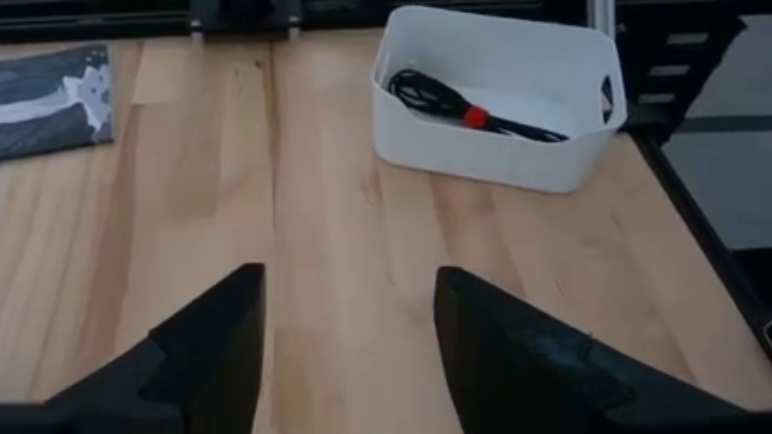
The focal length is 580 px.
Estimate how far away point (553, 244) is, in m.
0.461
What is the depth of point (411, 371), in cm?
39.2
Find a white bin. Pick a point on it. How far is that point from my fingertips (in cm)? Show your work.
Where the fingertips would meet: at (360, 298), depth ≈ 11.0 cm
White bin: at (528, 67), depth ≈ 54.9 cm
Forward = object depth − fingertip depth = 54.9 − 11.0 = 43.9 cm
Right of the fingertips ≈ 19.9 cm
Down from the fingertips ≈ -14.0 cm
Total distance = √(forward² + right² + down²) = √(43.9² + 19.9² + (-14.0)²) = 50.2 cm
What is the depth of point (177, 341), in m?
0.073
